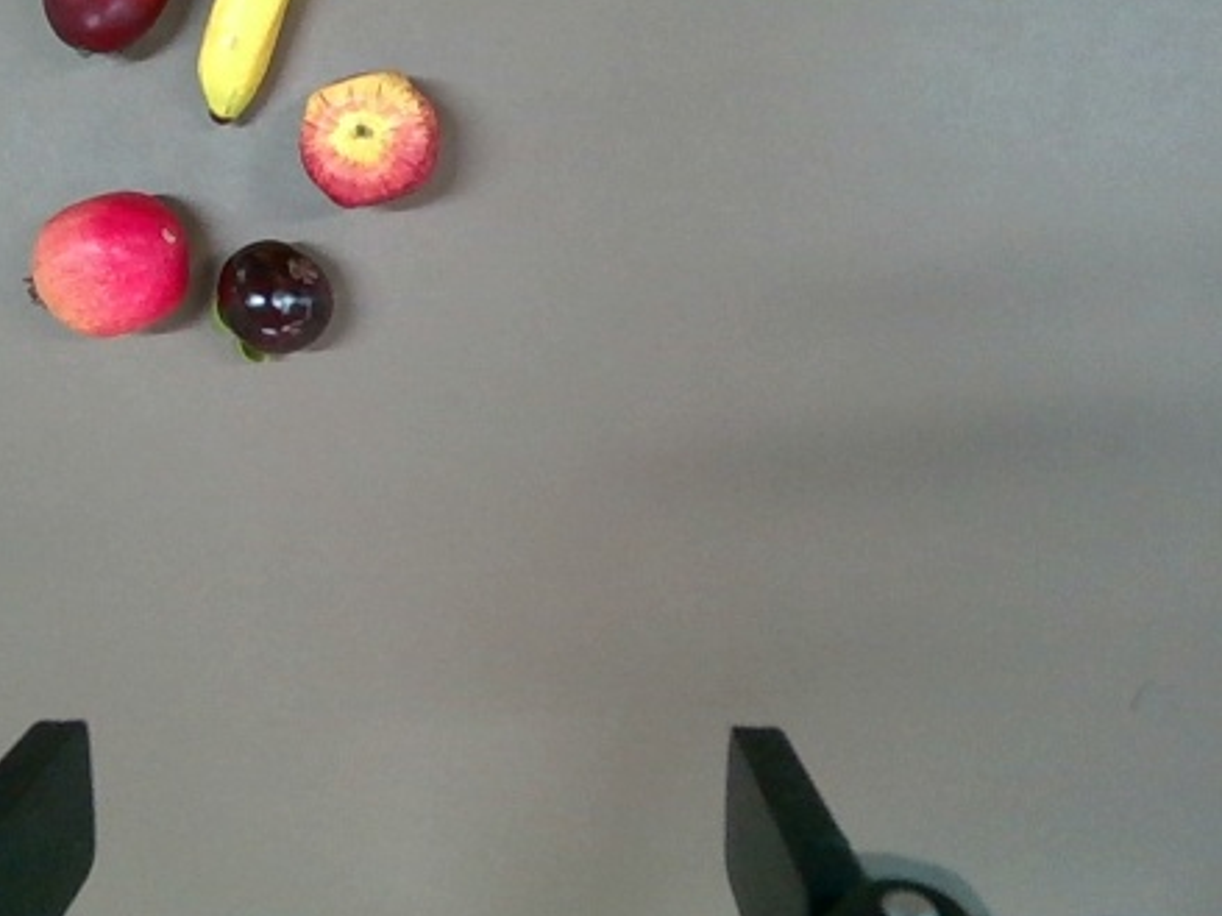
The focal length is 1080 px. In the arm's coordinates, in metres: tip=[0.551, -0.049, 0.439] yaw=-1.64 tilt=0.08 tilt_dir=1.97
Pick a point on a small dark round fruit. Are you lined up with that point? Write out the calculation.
Small dark round fruit: at (274, 293)
Spot straight below the gripper: (512, 387)
Error right in the image ≈ -0.120 m
Error up in the image ≈ 0.057 m
Image right, in the arm's axes = (cos(yaw), sin(yaw)) = (cos(-1.64), sin(-1.64)) = (-0.069, -0.998)
Image up, in the arm's axes = (-sin(yaw), cos(yaw)) = (0.998, -0.069)
Move = error right × image right + error up × image up = -0.120 × (-0.069, -0.998) + 0.057 × (0.998, -0.069) = (0.065, 0.116) m
Goal = tip + move = (0.551, -0.049) + (0.065, 0.116) = (0.616, 0.067) m
Length of the move = √(0.065² + 0.116²) = 0.133 m
Lined up (within 0.02 m)? 0.133 ≥ 0.02, so no
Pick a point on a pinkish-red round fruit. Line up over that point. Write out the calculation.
Pinkish-red round fruit: at (112, 257)
Spot straight below the gripper: (512, 387)
Error right in the image ≈ -0.198 m
Error up in the image ≈ 0.078 m
Image right, in the arm's axes = (cos(yaw), sin(yaw)) = (cos(-1.64), sin(-1.64)) = (-0.069, -0.998)
Image up, in the arm's axes = (-sin(yaw), cos(yaw)) = (0.998, -0.069)
Move = error right × image right + error up × image up = -0.198 × (-0.069, -0.998) + 0.078 × (0.998, -0.069) = (0.092, 0.192) m
Goal = tip + move = (0.551, -0.049) + (0.092, 0.192) = (0.643, 0.143) m
Length of the move = √(0.092² + 0.192²) = 0.213 m
Lined up already (within 0.02 m)? 0.213 ≥ 0.02, so no
